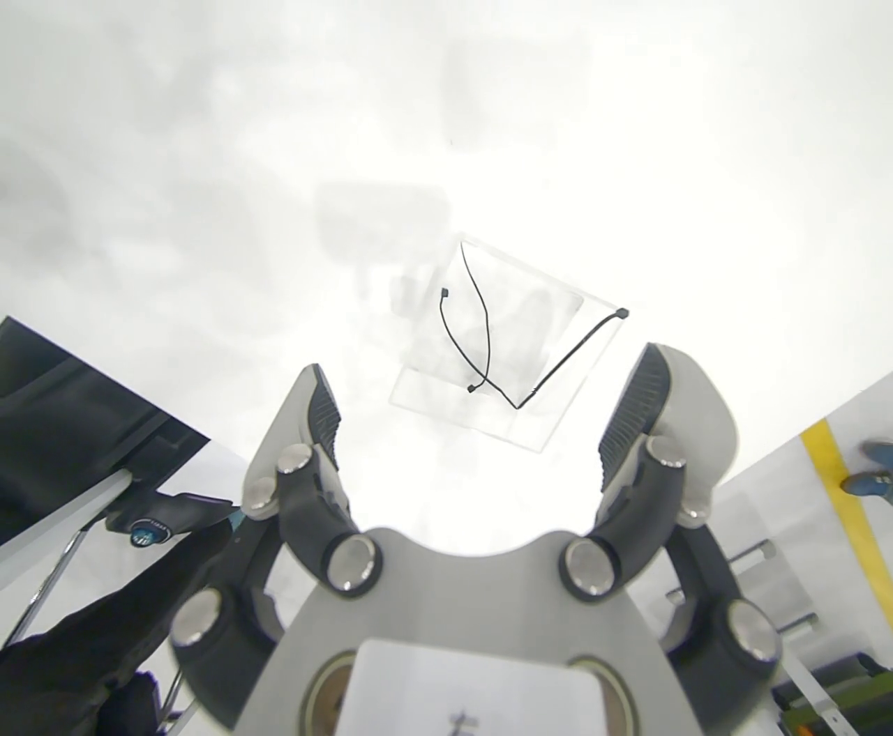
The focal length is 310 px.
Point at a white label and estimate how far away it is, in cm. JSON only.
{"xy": [404, 688], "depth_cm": 4.5}
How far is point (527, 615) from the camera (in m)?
0.053
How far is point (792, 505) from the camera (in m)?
1.260
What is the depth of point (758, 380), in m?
0.231
